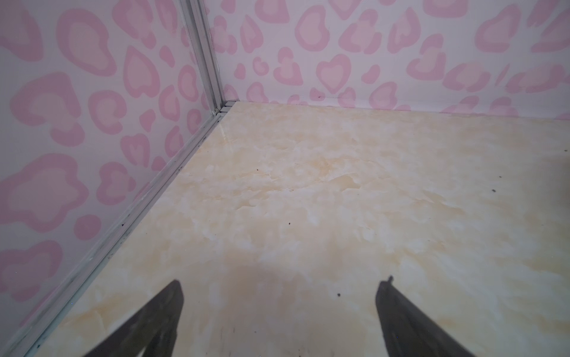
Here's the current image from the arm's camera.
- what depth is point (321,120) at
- About 41.1 centimetres.
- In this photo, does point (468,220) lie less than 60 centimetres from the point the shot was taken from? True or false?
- True.
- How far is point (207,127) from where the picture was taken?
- About 46.6 centimetres.
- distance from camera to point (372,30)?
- About 37.7 centimetres.
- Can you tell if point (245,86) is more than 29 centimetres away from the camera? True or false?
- True.
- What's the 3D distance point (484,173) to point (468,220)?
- About 10.0 centimetres.
